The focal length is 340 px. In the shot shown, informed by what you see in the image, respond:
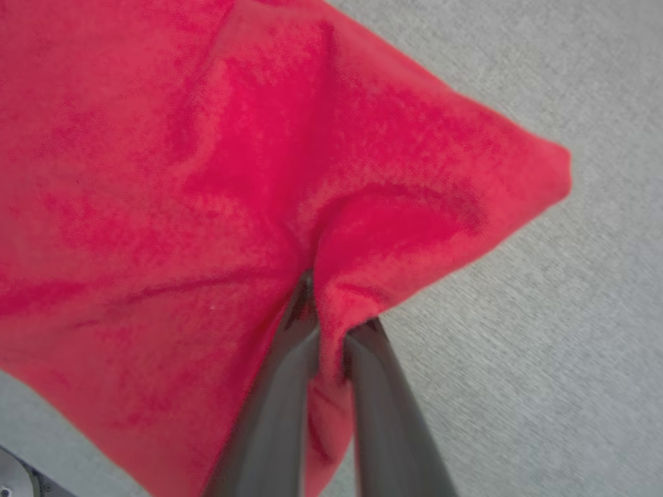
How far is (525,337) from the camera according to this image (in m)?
0.153

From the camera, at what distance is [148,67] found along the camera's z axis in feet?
0.398

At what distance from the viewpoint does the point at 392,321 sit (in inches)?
5.60

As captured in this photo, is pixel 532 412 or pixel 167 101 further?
pixel 532 412

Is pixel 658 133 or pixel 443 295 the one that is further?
pixel 658 133

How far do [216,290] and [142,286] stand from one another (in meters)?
0.027

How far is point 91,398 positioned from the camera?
0.123 m

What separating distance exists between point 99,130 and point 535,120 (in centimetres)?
18.1

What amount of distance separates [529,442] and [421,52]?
17.8 centimetres

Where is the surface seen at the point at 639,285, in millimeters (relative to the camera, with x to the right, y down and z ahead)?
(149, 18, 166)

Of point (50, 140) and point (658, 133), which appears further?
point (658, 133)

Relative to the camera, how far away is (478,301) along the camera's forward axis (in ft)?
0.487

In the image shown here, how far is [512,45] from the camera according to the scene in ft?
0.505

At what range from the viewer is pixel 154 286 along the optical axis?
0.122m

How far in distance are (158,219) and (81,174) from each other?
0.109 feet

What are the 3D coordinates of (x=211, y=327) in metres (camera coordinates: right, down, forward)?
(-0.045, 0.029, 0.124)

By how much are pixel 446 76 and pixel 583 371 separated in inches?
5.78

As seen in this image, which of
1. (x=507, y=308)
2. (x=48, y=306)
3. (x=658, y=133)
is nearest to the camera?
(x=48, y=306)

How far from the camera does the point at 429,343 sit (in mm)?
145

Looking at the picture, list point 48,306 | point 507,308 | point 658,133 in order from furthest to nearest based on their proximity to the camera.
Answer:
point 658,133, point 507,308, point 48,306

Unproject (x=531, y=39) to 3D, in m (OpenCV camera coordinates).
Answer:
(0.092, -0.097, 0.157)

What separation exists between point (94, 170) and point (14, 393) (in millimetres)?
95

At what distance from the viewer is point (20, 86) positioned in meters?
0.114
